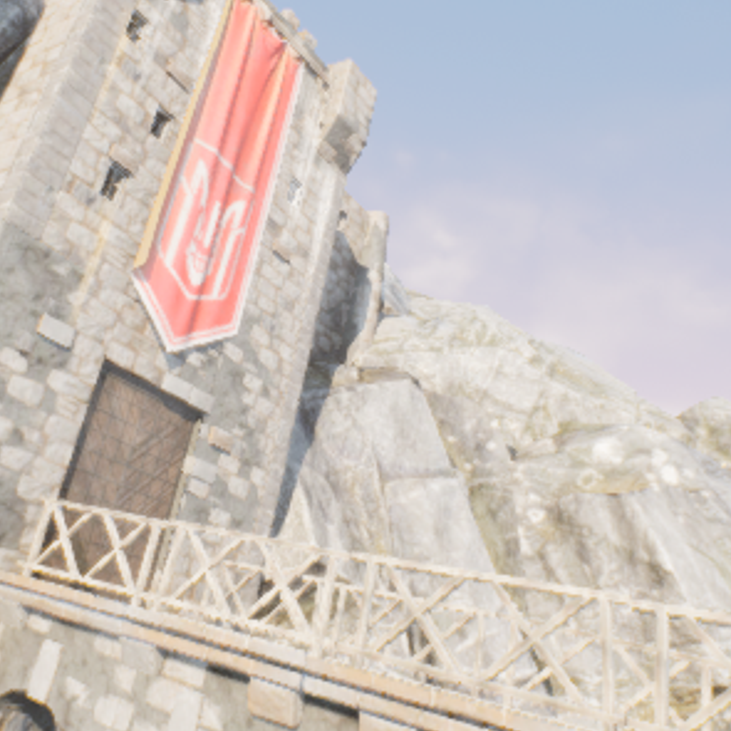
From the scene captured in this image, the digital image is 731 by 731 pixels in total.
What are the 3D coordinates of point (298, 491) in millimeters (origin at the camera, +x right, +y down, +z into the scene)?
(-1796, 3043, 20707)

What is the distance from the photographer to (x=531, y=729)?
26.8 feet

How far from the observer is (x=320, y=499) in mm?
21211

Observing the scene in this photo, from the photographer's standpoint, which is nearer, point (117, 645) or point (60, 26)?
point (117, 645)

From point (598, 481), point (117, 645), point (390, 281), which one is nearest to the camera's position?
point (117, 645)

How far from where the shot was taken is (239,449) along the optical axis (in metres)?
17.9

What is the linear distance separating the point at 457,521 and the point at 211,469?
9029 mm

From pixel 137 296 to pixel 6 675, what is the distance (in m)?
6.79

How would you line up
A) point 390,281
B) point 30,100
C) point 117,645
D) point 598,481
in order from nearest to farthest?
point 117,645, point 30,100, point 598,481, point 390,281

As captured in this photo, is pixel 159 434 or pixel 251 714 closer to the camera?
pixel 251 714

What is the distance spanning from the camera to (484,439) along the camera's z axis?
90.1 feet

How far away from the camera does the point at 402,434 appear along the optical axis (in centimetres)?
2453

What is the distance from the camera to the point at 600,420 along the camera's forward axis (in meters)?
29.7

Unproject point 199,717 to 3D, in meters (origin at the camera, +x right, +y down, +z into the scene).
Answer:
(-2.08, 4.16, 10.22)

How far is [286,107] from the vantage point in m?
19.3

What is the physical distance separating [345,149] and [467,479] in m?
10.9

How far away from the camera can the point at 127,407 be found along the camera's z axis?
1535 centimetres

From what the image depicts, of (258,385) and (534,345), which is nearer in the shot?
(258,385)

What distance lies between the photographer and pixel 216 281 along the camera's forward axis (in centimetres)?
1708

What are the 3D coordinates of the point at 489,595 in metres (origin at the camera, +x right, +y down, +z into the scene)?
(3.07, 5.85, 22.97)

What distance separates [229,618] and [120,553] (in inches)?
89.6

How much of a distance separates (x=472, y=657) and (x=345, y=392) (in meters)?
7.53

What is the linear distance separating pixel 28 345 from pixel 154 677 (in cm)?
577
